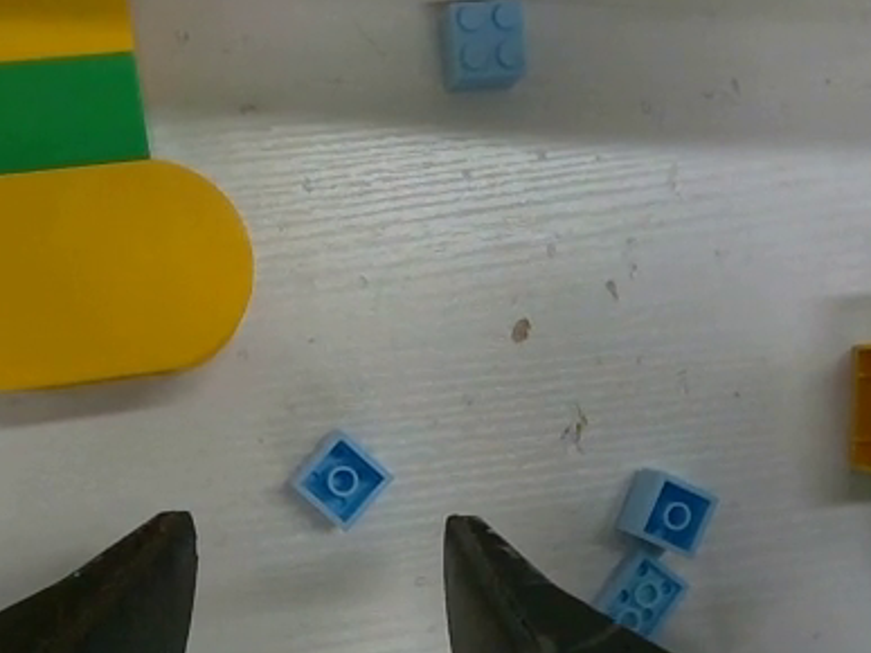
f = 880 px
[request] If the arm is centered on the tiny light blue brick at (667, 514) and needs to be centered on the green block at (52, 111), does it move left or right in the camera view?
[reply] left
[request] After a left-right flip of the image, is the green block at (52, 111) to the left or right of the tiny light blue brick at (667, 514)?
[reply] right
